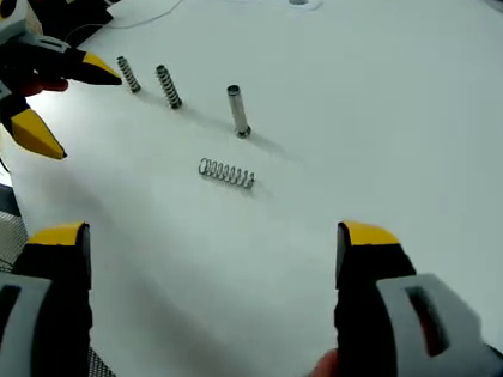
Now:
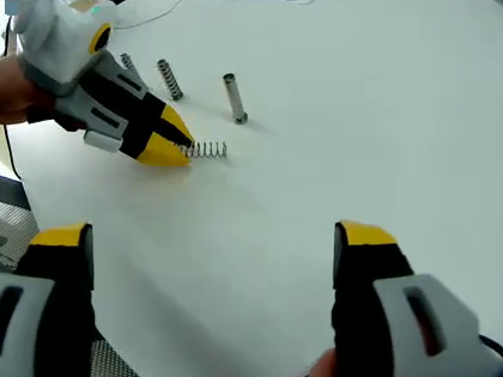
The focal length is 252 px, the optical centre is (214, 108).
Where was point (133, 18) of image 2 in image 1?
[131, 18]
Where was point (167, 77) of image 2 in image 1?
[165, 84]
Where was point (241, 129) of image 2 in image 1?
[243, 143]
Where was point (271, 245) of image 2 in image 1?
[273, 268]
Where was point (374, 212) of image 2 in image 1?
hidden
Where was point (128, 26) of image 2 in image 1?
[126, 27]
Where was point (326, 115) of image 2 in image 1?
[333, 131]
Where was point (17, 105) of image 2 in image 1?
moved
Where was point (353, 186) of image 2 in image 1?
[360, 207]
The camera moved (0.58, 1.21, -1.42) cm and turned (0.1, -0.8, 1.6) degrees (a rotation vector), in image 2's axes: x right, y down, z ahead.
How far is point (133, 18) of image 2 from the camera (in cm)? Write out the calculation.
Match in image 1: (131, 18)
Lens distortion: too large to triangulate
Estimated depth ≈ 65.9 cm
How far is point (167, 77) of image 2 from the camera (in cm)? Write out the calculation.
Match in image 1: (165, 84)
Lens distortion: small
With the camera's turn undone = (165, 84) rotated by (-0.1, 0.8, -1.6) degrees = (168, 86)
Shift in y = 86 − 77 = 9 px, too small to triangulate
Estimated depth ≈ 30.4 cm
